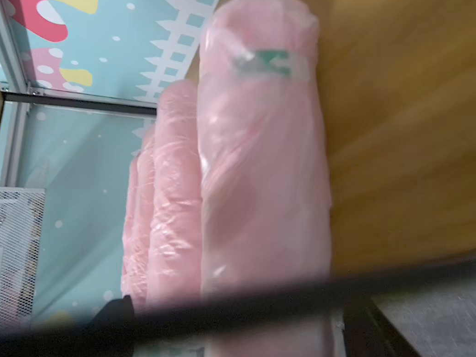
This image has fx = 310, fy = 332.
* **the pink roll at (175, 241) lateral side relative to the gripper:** left
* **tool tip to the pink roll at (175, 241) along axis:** 0.055 meters
